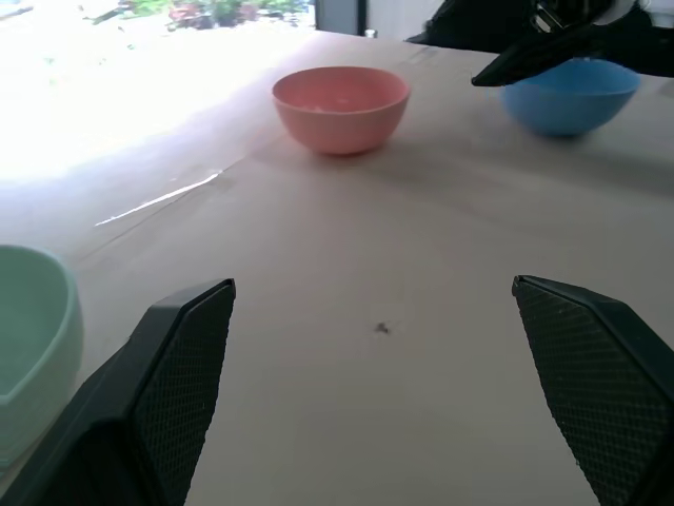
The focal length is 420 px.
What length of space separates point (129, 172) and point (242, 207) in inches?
5.49

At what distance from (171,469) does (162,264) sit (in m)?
0.250

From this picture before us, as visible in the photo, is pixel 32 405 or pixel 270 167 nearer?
pixel 32 405

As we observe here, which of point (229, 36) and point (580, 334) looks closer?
point (580, 334)

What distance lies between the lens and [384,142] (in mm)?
426

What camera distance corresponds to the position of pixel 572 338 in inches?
3.10

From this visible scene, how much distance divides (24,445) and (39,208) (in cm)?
25.5

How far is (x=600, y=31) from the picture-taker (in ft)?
0.967

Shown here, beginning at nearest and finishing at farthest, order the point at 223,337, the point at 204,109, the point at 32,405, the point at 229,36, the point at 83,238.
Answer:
the point at 223,337 < the point at 32,405 < the point at 83,238 < the point at 204,109 < the point at 229,36

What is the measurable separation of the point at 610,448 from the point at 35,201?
435 millimetres

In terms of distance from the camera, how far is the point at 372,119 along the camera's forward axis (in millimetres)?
360

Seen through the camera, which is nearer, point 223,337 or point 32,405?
point 223,337

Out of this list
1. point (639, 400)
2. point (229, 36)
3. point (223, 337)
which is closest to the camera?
point (639, 400)

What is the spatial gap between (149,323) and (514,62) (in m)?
0.334

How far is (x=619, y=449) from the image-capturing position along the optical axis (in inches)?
2.55

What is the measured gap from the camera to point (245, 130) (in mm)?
464

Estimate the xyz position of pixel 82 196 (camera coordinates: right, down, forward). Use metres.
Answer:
(-0.227, -0.052, 0.368)

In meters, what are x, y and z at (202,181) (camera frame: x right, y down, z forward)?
(-0.123, -0.067, 0.380)

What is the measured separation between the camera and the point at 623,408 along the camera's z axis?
6.4 centimetres

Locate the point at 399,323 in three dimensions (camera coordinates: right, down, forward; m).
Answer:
(0.036, 0.039, 0.238)

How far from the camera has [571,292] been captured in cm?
8.2

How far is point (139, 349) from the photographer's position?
0.066 metres

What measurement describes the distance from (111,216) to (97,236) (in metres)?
0.028
